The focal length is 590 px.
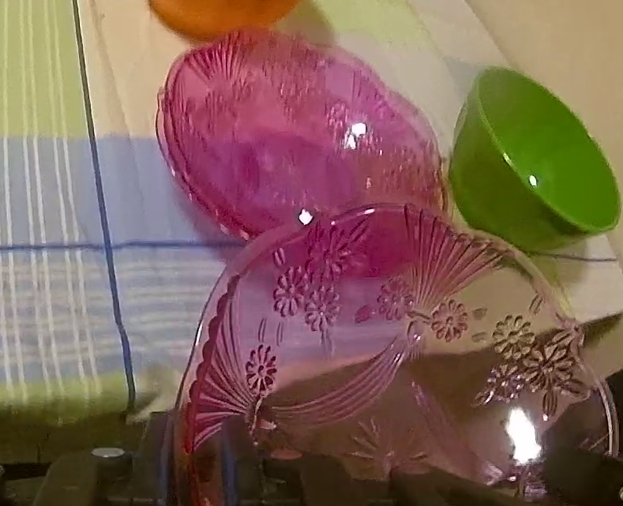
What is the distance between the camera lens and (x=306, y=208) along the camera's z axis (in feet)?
1.19

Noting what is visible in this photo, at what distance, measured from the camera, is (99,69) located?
35.7 centimetres

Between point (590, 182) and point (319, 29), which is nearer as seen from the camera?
point (590, 182)

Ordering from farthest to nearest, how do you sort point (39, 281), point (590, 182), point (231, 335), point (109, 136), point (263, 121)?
point (590, 182) → point (263, 121) → point (109, 136) → point (39, 281) → point (231, 335)

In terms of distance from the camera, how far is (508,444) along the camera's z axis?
0.728 ft

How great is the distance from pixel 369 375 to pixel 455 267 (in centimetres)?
5.3

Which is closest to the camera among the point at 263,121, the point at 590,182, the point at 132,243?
the point at 132,243

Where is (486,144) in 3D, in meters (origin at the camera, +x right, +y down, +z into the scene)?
(0.117, -0.071, 0.375)

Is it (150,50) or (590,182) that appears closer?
(150,50)

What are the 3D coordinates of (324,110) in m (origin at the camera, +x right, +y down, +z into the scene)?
(0.010, -0.096, 0.393)

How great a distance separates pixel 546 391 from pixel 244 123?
245 mm

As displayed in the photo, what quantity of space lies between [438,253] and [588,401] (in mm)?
88

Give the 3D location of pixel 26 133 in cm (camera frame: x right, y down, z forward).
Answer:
(-16.2, -7.1, 30.8)

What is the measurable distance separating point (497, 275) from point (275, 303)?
9.2 centimetres

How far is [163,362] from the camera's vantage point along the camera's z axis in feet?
0.92

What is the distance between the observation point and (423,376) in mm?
227

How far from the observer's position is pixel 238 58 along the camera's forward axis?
1.186ft

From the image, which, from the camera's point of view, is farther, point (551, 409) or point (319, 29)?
point (319, 29)

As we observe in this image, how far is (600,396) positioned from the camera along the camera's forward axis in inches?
8.51

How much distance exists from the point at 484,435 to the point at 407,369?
0.143 ft

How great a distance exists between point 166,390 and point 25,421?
7.0 centimetres

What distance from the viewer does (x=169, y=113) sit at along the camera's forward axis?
29.9 cm

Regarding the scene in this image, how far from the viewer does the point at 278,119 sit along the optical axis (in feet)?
1.27
